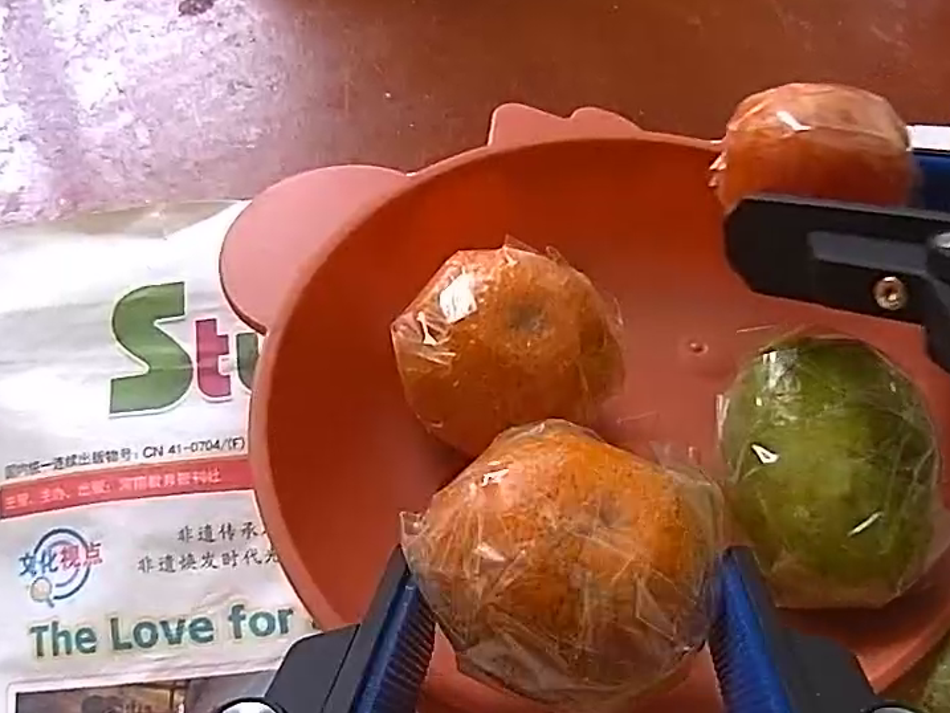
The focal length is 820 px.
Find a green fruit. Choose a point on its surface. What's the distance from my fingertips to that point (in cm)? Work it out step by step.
Where the fingertips would meet: at (564, 592), depth ~ 13.1 cm
Green fruit: at (828, 436), depth ~ 14.0 cm
Ahead = object depth - fingertip depth = 14.0 - 13.1 = 0.9 cm
Right of the fingertips ~ 4.7 cm
Down from the fingertips ~ -2.4 cm
Straight-line distance = sqrt(ahead**2 + right**2 + down**2) = sqrt(0.9**2 + 4.7**2 + (-2.4)**2) = 5.4 cm
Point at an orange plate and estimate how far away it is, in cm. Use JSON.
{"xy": [327, 251], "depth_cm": 15.5}
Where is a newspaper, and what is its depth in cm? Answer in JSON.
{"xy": [4, 431], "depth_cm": 14.6}
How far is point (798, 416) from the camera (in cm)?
14.3
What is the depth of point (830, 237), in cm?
13.1
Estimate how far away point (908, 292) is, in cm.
11.5
